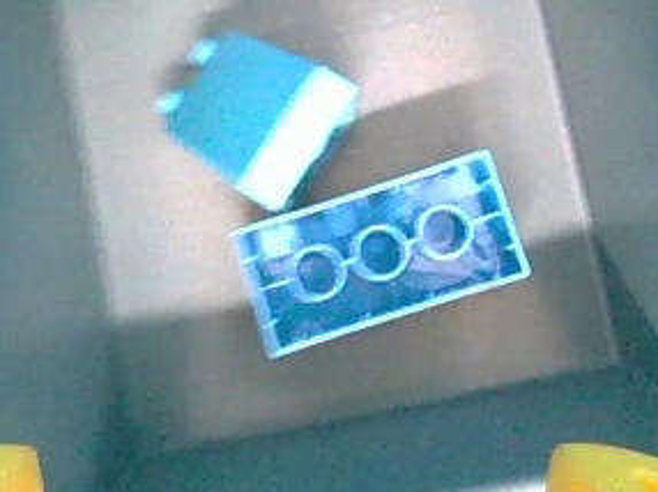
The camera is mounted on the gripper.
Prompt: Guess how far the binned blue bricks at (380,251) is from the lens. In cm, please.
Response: 21.9 cm

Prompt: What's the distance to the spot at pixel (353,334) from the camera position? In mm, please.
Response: 243 mm

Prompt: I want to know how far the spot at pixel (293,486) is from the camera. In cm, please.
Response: 20.8 cm

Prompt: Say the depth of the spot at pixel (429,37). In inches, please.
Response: 9.5 in

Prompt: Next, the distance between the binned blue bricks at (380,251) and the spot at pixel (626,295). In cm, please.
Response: 6.1 cm

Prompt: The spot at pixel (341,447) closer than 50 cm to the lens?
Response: Yes

